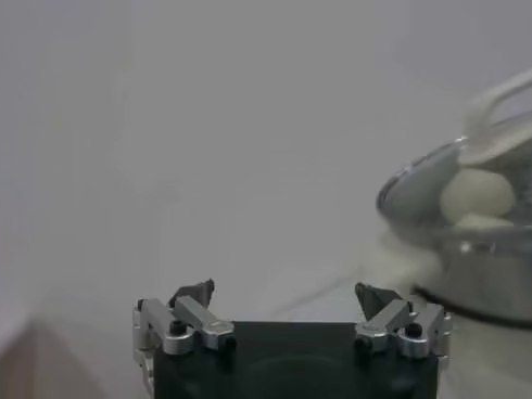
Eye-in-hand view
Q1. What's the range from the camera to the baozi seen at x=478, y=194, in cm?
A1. 38.0 centimeters

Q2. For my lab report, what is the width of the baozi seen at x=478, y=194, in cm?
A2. 4.9 centimeters

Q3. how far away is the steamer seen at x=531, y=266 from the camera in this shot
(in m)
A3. 0.215 meters

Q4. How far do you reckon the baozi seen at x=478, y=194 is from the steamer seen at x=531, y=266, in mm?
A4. 183 millimeters

